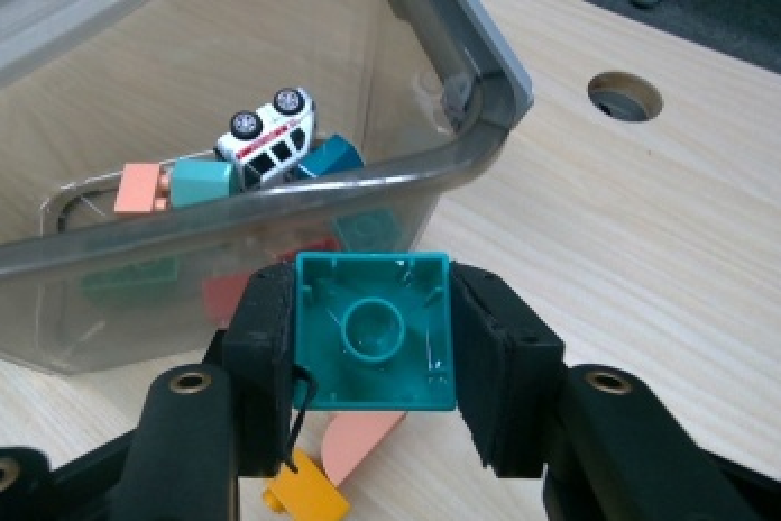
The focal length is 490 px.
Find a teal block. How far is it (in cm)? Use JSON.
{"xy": [373, 333], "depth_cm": 10.3}
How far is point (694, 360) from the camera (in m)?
0.245
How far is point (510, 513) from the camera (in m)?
0.214
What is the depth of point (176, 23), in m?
0.375
